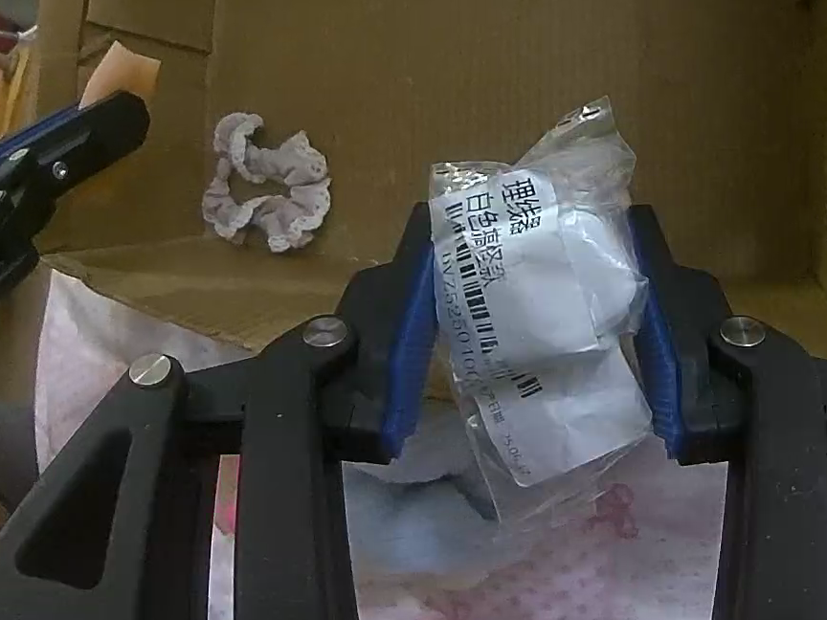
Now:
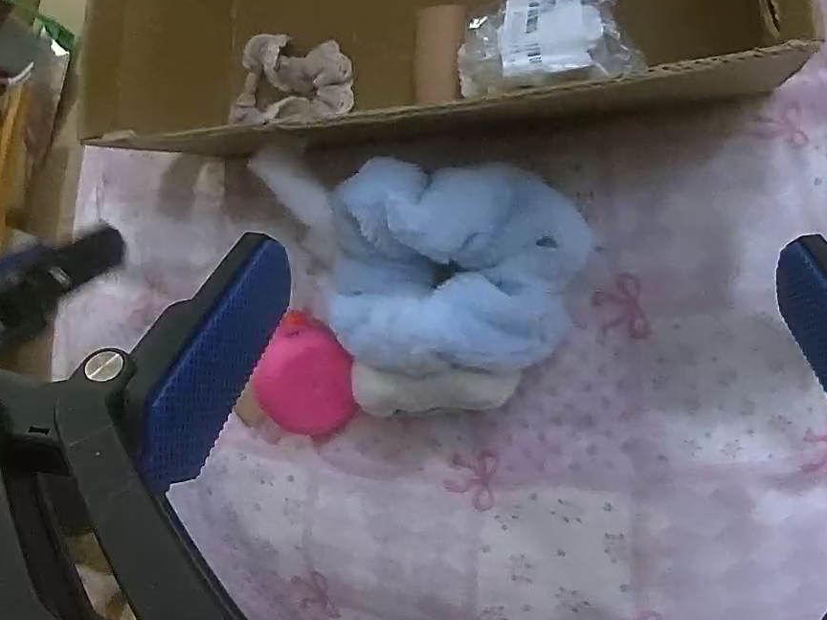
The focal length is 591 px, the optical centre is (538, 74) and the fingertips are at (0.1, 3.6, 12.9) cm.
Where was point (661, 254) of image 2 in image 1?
[656, 475]
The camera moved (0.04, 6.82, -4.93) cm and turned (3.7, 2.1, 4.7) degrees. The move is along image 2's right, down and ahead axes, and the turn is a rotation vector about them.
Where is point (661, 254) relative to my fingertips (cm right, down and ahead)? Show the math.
Match in image 1: (656, 475)
Lens distortion: too large to triangulate
Depth by eye: about 19.2 cm
Right of the camera: about 4.2 cm
Down from the camera: about 6.1 cm
From the fingertips = (right, down, depth) - fingertips = (4.2, 6.1, 19.2) - (0.1, 3.6, 12.9) = (4.1, 2.5, 6.3) cm
Would closing now pinch that exact spot? no
